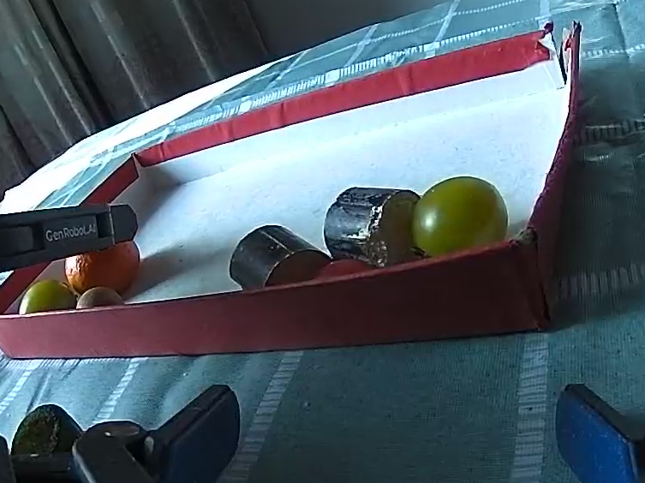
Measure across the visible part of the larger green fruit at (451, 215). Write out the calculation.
Actual span ≈ 3.3 cm
Opposite edges: (412, 225), (504, 202)
Apparent span = sqrt((504 - 412)^2 + (225 - 202)^2) = 95 px
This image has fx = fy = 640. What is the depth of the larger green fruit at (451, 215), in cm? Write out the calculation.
Distance = focal length * actual span / apparent span = 640 * 3.3 / 95 = 22.2 cm
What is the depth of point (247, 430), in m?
0.207
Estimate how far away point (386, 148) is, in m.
0.353
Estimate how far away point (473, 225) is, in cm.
21.7
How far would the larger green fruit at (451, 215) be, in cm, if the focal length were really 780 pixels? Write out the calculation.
Distance = focal length * actual span / apparent span = 780 * 3.3 / 95 = 27.1 cm
